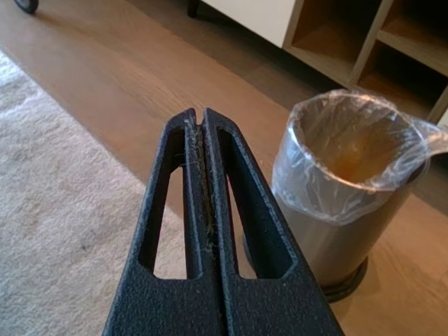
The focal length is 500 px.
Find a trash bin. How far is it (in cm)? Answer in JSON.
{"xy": [357, 150], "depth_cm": 82.8}
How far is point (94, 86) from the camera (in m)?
1.249
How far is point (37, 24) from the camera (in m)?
1.427
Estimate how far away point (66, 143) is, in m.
1.106
